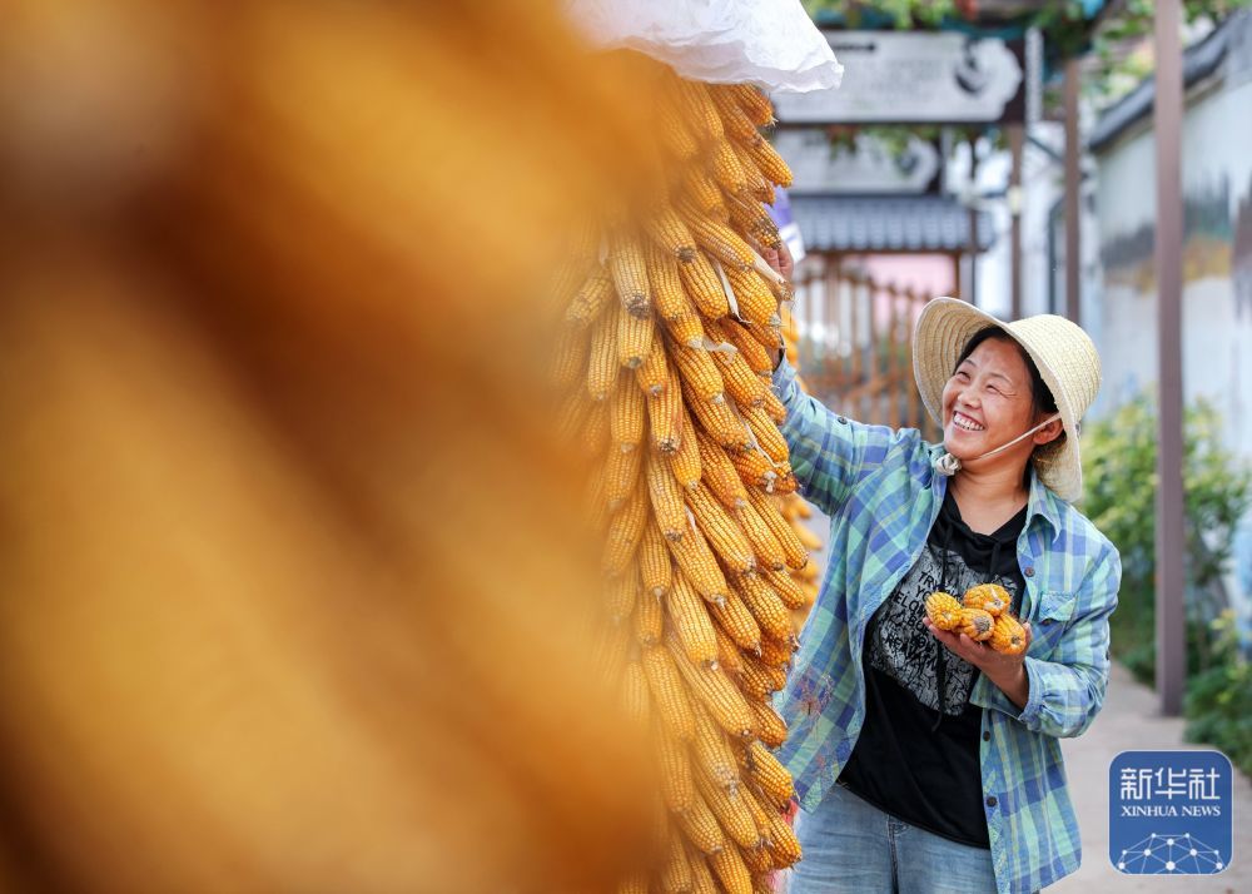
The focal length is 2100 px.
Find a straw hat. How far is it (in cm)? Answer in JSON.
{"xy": [1048, 356], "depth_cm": 349.2}
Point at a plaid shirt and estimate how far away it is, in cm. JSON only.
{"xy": [872, 567], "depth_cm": 351.2}
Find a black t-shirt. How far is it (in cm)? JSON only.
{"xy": [929, 689], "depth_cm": 346.5}
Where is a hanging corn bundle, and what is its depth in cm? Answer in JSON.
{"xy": [691, 480], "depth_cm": 273.3}
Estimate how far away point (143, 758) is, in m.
2.195
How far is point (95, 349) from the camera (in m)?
2.170
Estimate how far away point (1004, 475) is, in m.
3.564
